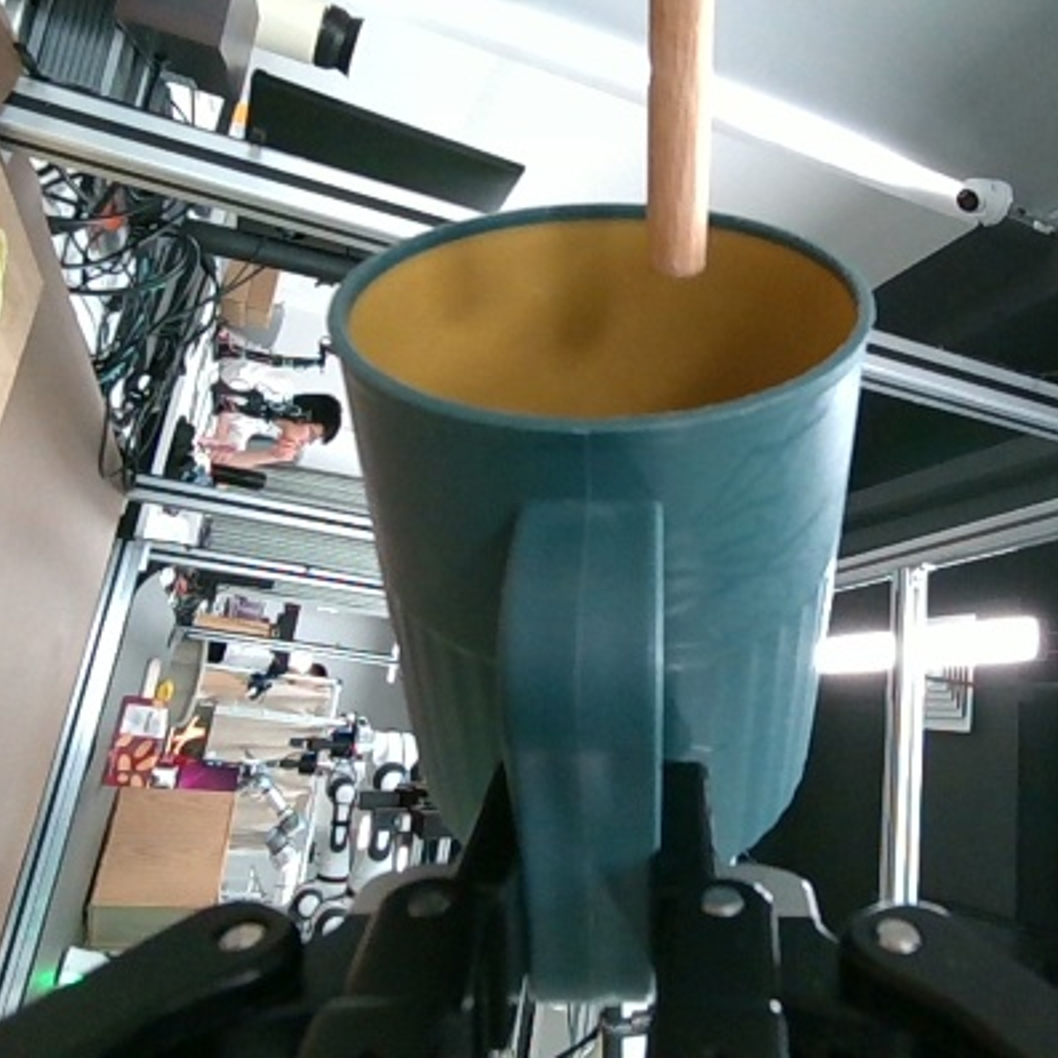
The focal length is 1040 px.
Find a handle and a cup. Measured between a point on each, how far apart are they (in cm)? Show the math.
Handle: pixel (582, 590), depth ≈ 11.4 cm
Cup: pixel (606, 446), depth ≈ 11.7 cm
Difference in the image plane ≈ 1.6 cm
Depth difference = 11.7 - 11.4 = 0.3 cm
Straight-line distance = √(difference in the image plane² + depth difference²) = √(1.6² + 0.3²) = 1.6 cm
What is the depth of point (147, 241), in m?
1.079
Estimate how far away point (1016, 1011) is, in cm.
9.7
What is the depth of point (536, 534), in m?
0.119
